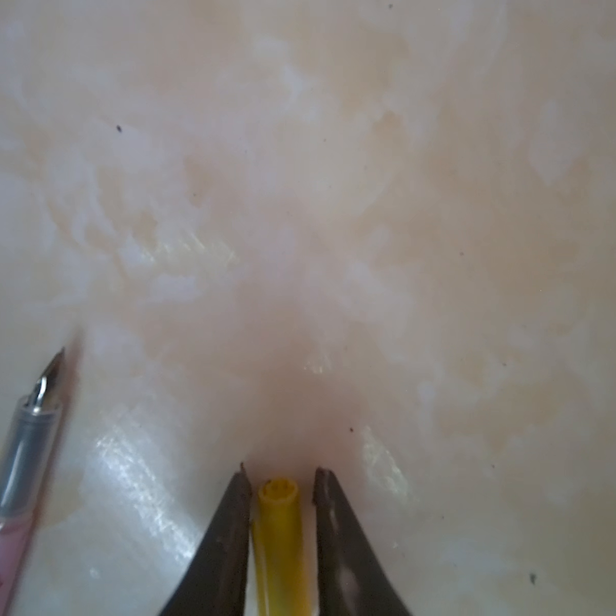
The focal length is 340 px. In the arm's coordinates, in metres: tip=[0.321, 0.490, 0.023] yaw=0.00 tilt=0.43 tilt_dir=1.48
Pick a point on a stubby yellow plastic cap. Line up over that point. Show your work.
Stubby yellow plastic cap: pixel (278, 532)
Going straight down, the gripper lands at: (278, 489)
Gap right in the picture ≈ 0.000 m
Gap up in the picture ≈ -0.009 m
Picture right, in the arm's axes = (cos(yaw), sin(yaw)) = (cos(0.00), sin(0.00)) = (1.000, 0.000)
Picture up, in the arm's axes = (-sin(yaw), cos(yaw)) = (0.000, 1.000)
Move = gap right × picture right + gap up × picture up = 0.000 × (1.000, 0.000) + (-0.009) × (0.000, 1.000) = (0.000, -0.009) m
New position = tip + move = (0.321, 0.490) + (0.000, -0.009) = (0.321, 0.481) m
Distance to move = √(0.000² + (-0.009)²) = 0.009 m
Lined up before the move (within 0.02 m)? 0.009 < 0.02, so yes
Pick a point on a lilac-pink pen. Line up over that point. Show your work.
Lilac-pink pen: pixel (8, 506)
Going straight down, the gripper lands at: (278, 489)
Gap right in the picture ≈ -0.068 m
Gap up in the picture ≈ 0.000 m
Picture right, in the arm's axes = (cos(yaw), sin(yaw)) = (cos(0.00), sin(0.00)) = (1.000, 0.000)
Picture up, in the arm's axes = (-sin(yaw), cos(yaw)) = (0.000, 1.000)
Move = gap right × picture right + gap up × picture up = -0.068 × (1.000, 0.000) + 0.000 × (0.000, 1.000) = (-0.068, 0.000) m
New position = tip + move = (0.321, 0.490) + (-0.068, 0.000) = (0.253, 0.490) m
Distance to move = √((-0.068)² + 0.000²) = 0.068 m
Lined up before the move (within 0.02 m)? 0.068 ≥ 0.02, so no
